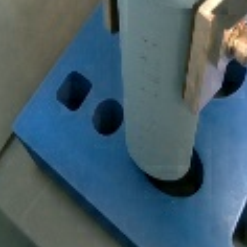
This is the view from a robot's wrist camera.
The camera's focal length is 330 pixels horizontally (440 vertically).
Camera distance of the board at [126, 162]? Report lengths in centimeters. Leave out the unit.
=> 21.7
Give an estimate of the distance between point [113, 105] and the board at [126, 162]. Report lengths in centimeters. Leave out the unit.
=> 4.0
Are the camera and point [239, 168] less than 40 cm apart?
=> Yes.
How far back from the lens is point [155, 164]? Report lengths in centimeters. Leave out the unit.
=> 18.9
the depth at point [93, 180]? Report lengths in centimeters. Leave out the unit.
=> 21.6
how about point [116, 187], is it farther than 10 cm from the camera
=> Yes.
